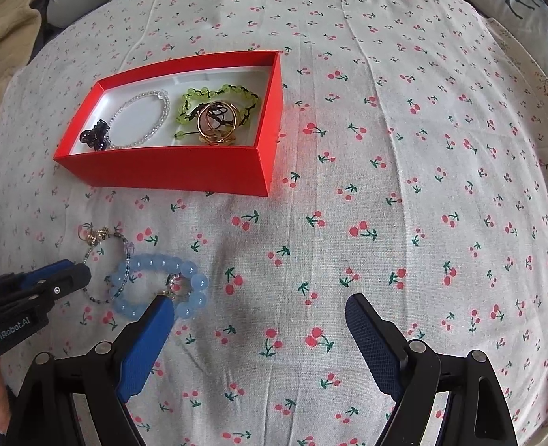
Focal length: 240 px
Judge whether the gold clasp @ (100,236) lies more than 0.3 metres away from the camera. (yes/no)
No
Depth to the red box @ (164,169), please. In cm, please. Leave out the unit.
14.0
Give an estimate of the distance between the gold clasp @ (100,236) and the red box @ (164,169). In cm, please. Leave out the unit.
9.2
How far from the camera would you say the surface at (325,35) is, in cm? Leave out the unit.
21.6
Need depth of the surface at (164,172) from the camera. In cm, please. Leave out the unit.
14.5
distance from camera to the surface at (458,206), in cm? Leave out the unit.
15.3
